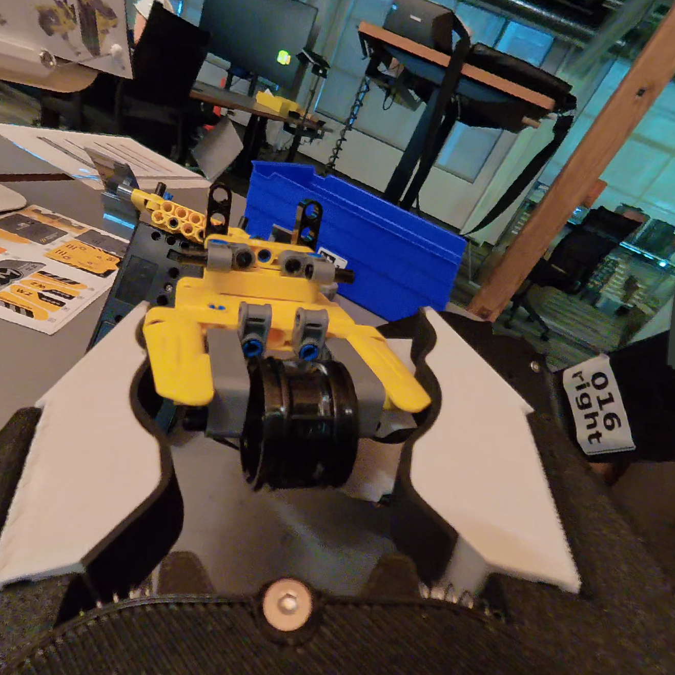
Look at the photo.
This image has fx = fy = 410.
The blue bin @ <362, 245> sits 51 cm from the camera.
Between point <70, 316> and point <504, 281>, the one more in the foreground is point <70, 316>.
The camera's distance to the wooden post @ <633, 80> comes out to 238 cm.
Of point <166, 581> and point <134, 375>, the camera is closer to point <166, 581>.
Seen from the camera, point <537, 542> lies at a depth of 7 cm.
The camera sees point <66, 429> at a depth of 8 cm.
Measured point to point, the wooden post @ <633, 80> and point <66, 429> are 312 cm apart.
